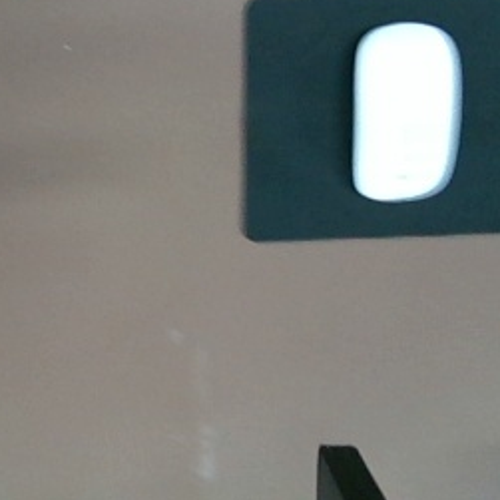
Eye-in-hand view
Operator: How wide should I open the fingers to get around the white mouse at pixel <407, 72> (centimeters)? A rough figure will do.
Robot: 7
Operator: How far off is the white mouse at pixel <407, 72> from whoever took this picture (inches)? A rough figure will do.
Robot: 18
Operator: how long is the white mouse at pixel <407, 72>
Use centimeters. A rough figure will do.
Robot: 11
